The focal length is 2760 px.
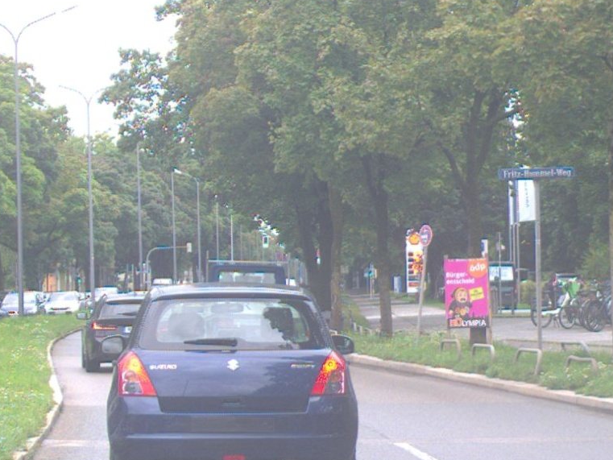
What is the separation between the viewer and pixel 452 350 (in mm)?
50403

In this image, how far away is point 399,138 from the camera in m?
48.6

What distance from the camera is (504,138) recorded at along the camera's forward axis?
163ft

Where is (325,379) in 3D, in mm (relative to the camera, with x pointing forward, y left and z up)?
(17644, -122, -948)

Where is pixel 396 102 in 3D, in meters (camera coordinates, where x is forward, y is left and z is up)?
(57.18, -1.87, 2.61)

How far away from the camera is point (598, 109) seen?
134ft

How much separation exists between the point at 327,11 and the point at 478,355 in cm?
1573

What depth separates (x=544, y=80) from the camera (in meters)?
40.6

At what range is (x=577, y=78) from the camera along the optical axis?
37.0 metres

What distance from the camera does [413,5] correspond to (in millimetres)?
51741

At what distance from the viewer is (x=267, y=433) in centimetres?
1746

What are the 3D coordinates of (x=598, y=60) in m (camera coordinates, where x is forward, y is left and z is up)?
(37.00, -3.90, 2.25)

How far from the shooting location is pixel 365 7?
6056cm
